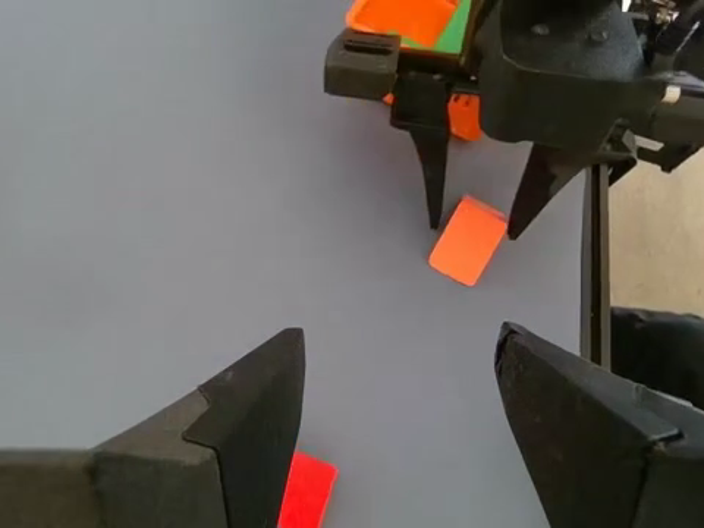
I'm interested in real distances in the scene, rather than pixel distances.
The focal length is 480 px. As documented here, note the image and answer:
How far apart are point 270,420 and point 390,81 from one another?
177mm

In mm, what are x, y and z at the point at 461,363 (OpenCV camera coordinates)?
(60, 54, 259)

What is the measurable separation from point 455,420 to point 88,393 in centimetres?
18.2

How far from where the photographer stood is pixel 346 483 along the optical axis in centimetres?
22.5

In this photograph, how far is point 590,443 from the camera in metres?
0.068

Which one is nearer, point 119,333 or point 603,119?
point 603,119

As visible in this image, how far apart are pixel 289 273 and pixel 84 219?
4.62 inches

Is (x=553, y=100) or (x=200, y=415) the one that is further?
(x=553, y=100)

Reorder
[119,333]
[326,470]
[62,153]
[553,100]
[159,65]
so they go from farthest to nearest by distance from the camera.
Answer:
[159,65] > [62,153] > [119,333] > [326,470] > [553,100]

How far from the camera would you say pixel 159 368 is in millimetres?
236

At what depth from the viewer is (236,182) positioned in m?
0.287

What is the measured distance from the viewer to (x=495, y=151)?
0.327 m

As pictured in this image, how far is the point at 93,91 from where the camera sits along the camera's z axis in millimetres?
300

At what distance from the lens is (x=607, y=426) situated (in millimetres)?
64

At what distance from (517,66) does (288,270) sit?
0.520 ft

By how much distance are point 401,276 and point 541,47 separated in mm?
145

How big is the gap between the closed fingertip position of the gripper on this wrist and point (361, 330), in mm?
151

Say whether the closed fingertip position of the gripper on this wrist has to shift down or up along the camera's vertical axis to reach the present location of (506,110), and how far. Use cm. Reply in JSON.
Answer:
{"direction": "up", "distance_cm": 7.6}

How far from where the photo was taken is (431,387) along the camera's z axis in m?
0.251

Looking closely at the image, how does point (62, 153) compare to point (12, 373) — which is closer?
point (12, 373)

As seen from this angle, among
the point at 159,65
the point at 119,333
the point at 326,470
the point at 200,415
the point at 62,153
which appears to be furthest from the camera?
the point at 159,65

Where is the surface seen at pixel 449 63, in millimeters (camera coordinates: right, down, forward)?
(47, -97, 229)

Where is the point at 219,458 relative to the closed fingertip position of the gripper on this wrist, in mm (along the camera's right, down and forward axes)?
(-28, 5, -50)

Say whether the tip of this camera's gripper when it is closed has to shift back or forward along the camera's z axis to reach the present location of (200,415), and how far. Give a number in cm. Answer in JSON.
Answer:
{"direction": "back", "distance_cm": 4.3}

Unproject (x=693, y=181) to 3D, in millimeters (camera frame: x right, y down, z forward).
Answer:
(1074, -261, 1473)

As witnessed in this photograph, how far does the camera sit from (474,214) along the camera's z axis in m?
0.269

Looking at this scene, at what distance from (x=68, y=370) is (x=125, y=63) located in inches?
7.95
